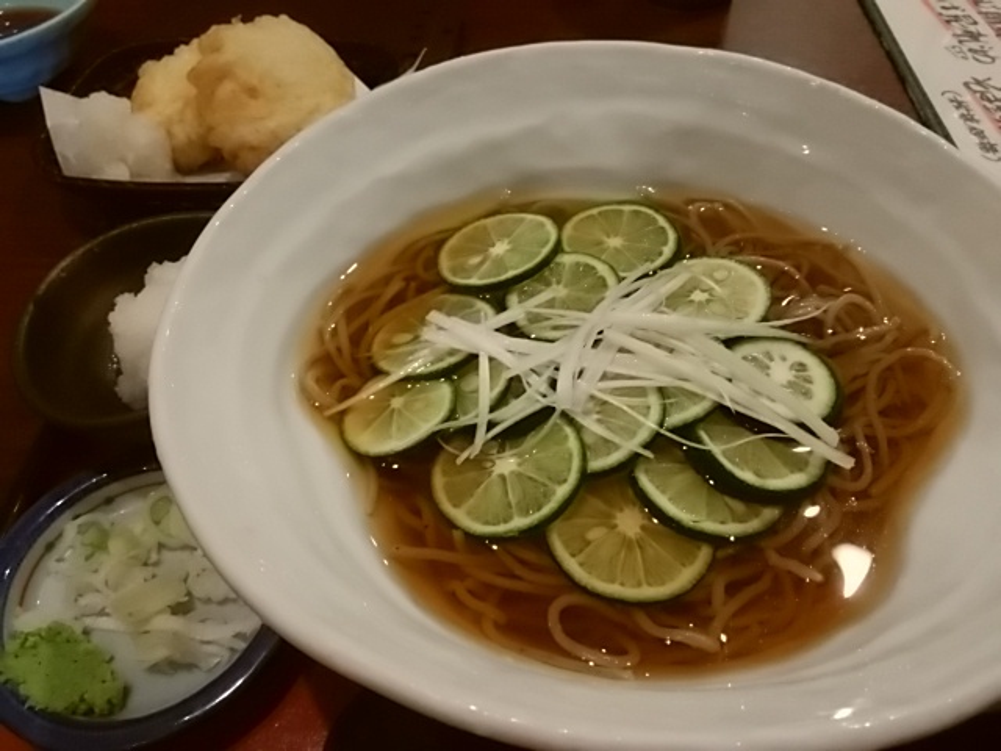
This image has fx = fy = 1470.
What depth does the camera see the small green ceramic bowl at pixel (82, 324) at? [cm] 44.5 cm.
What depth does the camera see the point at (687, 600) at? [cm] 34.6 cm.
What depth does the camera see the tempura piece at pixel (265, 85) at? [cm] 47.7 cm.
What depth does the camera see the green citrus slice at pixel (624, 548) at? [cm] 34.3 cm.
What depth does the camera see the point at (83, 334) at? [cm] 44.6 cm.
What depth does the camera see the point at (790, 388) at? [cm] 36.6 cm.
